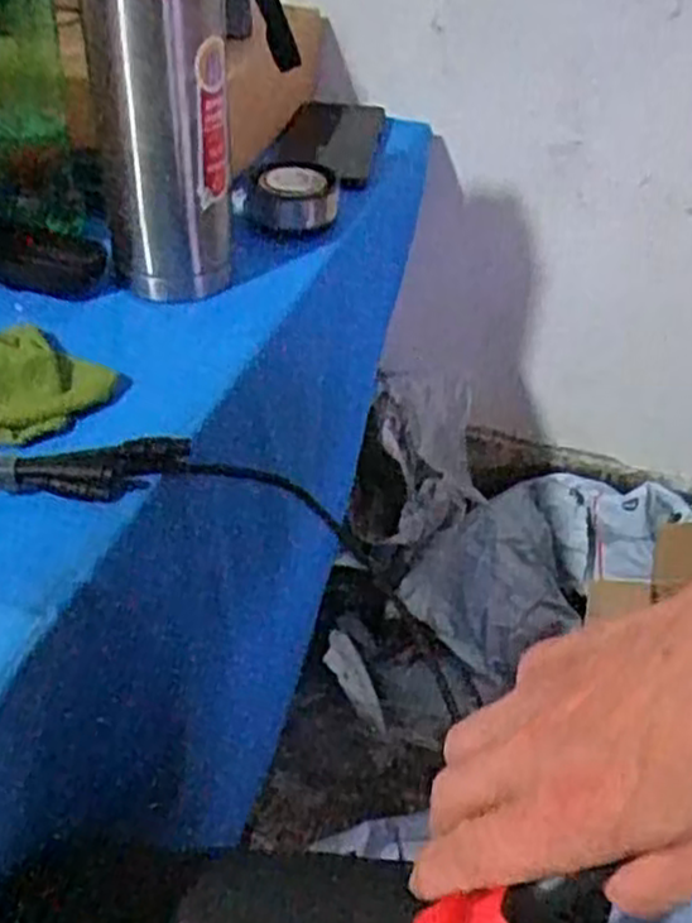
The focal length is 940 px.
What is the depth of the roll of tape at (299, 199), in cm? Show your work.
Edges: (246, 199), (339, 199)
Real size ≈ 6.8 cm
Size in pixels = 339 − 246 = 93 px
Depth = focal length × real size ÷ size in pixels = 940 × 6.8 ÷ 93 = 68.7 cm
